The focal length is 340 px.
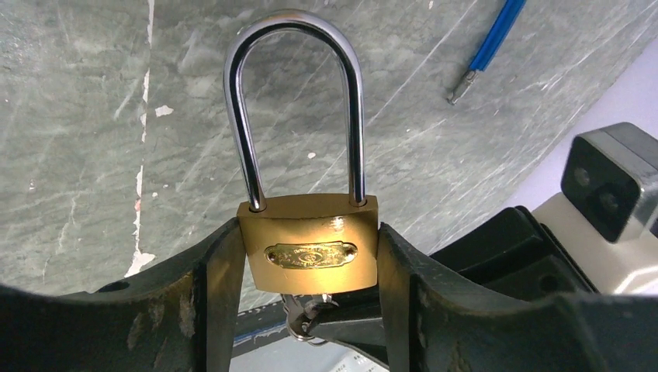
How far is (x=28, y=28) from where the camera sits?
12.8cm

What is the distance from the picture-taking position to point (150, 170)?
0.20 meters

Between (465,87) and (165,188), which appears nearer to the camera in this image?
(165,188)

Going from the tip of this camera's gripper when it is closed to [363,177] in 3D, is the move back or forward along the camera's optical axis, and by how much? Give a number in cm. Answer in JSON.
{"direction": "back", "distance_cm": 2.3}

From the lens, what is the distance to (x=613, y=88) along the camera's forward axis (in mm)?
525

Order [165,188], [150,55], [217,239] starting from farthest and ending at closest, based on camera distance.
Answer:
[165,188] > [150,55] > [217,239]

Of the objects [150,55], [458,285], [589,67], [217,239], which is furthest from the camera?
[589,67]

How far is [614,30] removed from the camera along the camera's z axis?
371mm

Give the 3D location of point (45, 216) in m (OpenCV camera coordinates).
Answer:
(-0.157, 0.016, 0.184)

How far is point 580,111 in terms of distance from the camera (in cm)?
49.2

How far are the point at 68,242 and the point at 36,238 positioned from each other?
0.054 feet

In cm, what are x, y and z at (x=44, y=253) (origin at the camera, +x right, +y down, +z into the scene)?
(-17.1, 3.9, 19.9)

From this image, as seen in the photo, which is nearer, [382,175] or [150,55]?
[150,55]

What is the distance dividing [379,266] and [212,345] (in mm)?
66

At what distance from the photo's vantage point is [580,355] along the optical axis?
3.3cm

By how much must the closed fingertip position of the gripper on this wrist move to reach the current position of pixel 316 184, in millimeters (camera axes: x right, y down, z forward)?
(-4, -21, 138)

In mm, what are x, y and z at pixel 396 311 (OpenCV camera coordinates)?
(20, 37, 99)

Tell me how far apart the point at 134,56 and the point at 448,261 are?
0.18m

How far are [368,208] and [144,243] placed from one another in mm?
182

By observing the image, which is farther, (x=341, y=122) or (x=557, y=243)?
(x=341, y=122)

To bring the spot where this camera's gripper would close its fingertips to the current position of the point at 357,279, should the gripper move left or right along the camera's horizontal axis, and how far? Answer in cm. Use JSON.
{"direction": "right", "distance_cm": 1.8}

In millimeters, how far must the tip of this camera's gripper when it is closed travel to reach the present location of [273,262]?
25

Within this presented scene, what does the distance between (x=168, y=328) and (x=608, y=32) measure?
1.641ft

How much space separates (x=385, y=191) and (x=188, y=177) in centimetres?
20.8

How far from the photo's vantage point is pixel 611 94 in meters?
0.53

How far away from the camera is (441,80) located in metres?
0.28

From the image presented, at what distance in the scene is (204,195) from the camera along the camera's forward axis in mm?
232
